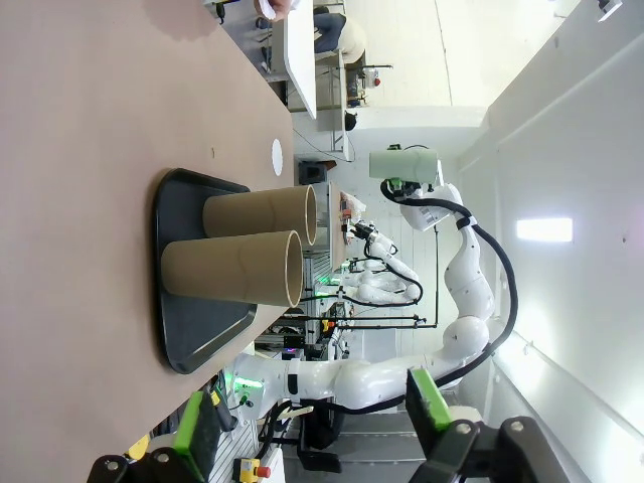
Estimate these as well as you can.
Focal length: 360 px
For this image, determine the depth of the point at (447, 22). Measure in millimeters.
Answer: 3547 millimeters
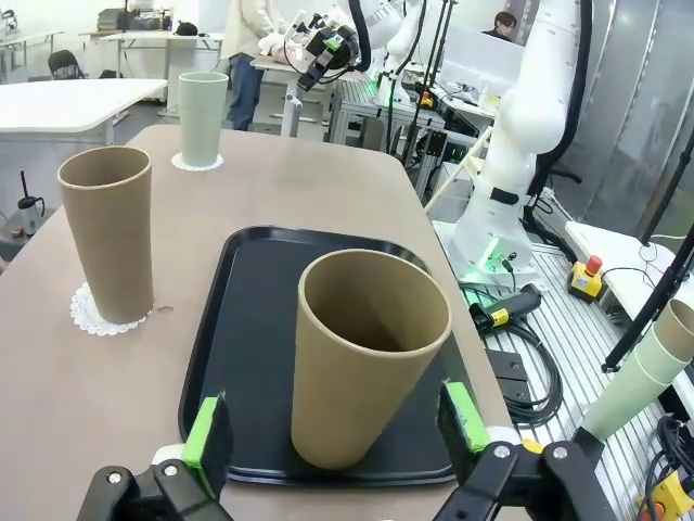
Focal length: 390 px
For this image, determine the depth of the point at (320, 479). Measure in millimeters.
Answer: 269 millimeters
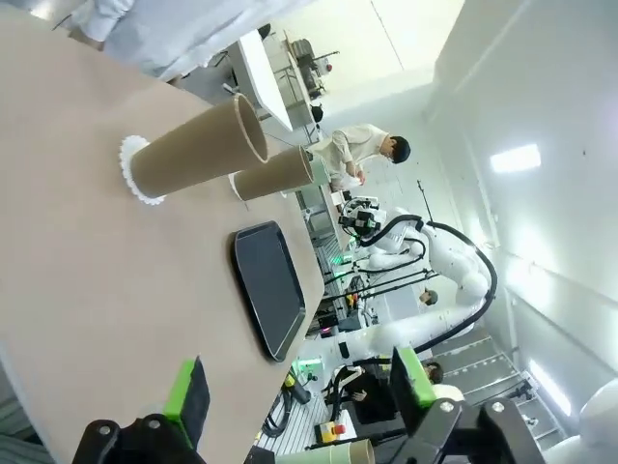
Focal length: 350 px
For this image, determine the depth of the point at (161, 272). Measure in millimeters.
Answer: 400 millimeters
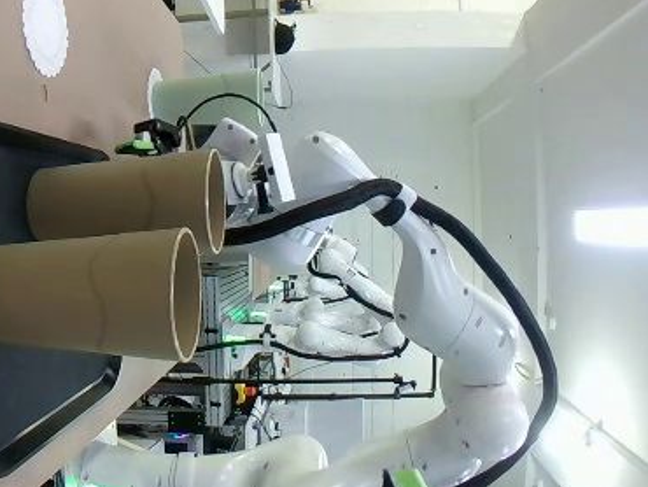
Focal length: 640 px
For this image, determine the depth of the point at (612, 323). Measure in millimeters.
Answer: 3043 millimeters
